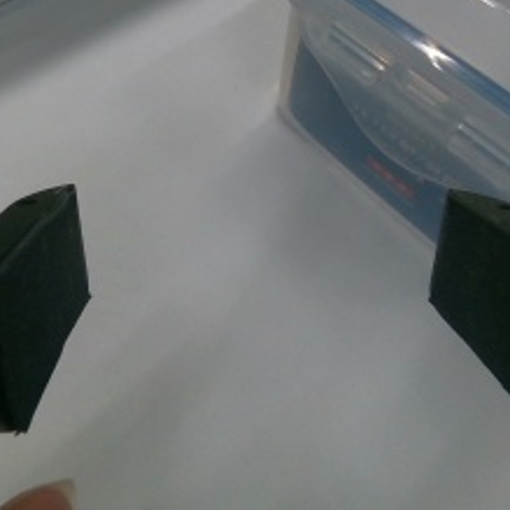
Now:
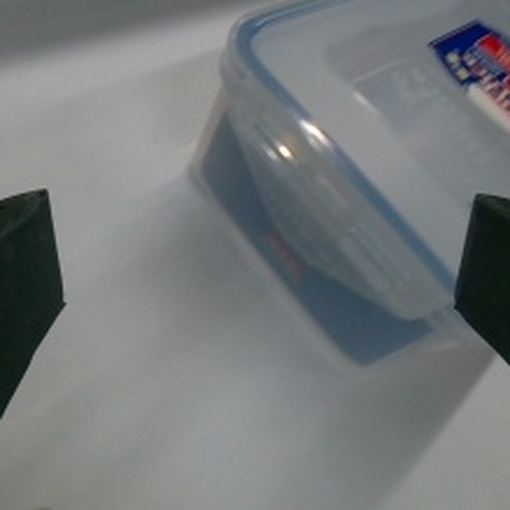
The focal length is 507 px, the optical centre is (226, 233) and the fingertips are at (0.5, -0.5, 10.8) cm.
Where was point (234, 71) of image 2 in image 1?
out of view
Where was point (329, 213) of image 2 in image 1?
[429, 114]
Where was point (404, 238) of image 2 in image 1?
out of view
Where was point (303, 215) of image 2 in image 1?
[402, 125]
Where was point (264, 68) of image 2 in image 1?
out of view
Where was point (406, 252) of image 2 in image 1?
out of view
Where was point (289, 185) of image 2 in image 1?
[379, 94]
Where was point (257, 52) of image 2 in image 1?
out of view
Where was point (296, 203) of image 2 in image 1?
[392, 114]
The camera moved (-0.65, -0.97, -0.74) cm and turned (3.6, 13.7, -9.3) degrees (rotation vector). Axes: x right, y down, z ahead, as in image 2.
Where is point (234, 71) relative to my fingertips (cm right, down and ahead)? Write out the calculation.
Same point in image 1: out of view, so can't triangulate
Depth by eye ≈ 15.1 cm
Right of the camera = (x - centre x) · depth / focal length = (234 - 226) · 15.1 / 507 = 0.2 cm
Down from the camera = (y - centre y) · depth / focal length = (71 - 233) · 15.1 / 507 = -4.8 cm
Offset = (right, down, depth) - fingertips = (0.2, -4.8, 15.1) - (0.5, -0.5, 10.8) = (-0.3, -4.3, 4.3) cm
Would the fingertips close on that exact spot? no
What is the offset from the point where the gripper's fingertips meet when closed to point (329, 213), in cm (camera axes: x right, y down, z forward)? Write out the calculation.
Same point in image 1: (429, 114)
Lens distortion: small
With the camera's turn undone = (429, 114) rotated by (-3.6, -13.7, 9.3) degrees = (310, 176)
Shift in y = 176 - 213 = -37 px
Pixels from centre = 176 - 233 = -57 px
Depth = (focal length · move down - pixels from centre · move ahead) / shift = (507 · (-0.97) - (-57) · (-0.74)) / (-37) = (-491.79 - 42.18) / (-37) = -533.97 / (-37) = 14.4 cm
Right of the camera = (x - centre x) · depth / focal length = (329 - 226) · 14.4 / 507 = 2.9 cm
Down from the camera = (y - centre y) · depth / focal length = (213 - 233) · 14.4 / 507 = -0.6 cm
Offset = (right, down, depth) - fingertips = (2.9, -0.6, 14.4) - (0.5, -0.5, 10.8) = (2.4, -0.1, 3.6) cm
Would the fingertips close on that exact spot? no
